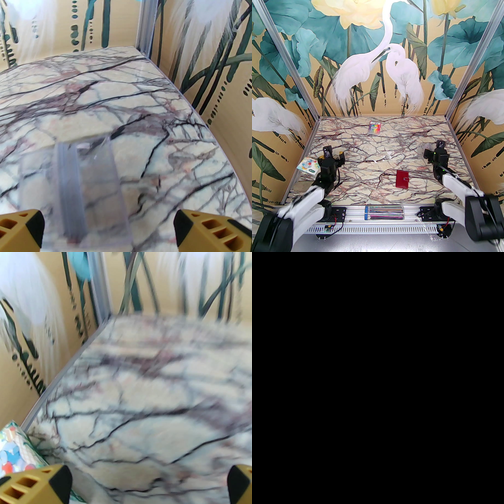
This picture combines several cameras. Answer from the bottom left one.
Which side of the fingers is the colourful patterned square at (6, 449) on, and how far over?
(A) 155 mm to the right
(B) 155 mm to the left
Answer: (B) 155 mm to the left
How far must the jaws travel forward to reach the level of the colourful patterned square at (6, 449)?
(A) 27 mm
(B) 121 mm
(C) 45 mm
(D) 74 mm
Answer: (C) 45 mm
